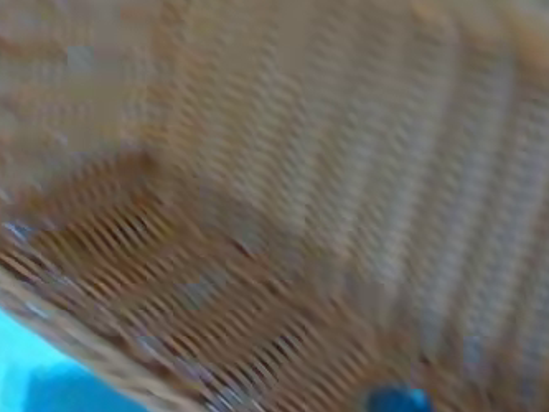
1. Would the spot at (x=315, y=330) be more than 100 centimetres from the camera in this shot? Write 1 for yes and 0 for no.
0
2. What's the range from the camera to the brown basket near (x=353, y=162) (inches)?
That's 19.5 inches.
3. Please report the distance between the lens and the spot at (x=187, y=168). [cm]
About 54.9 centimetres.
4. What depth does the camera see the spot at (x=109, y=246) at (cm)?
49.7 centimetres or so.
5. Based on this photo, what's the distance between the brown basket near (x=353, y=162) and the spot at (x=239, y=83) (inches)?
They're about 2.9 inches apart.
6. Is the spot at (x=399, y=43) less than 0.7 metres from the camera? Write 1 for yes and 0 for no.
1
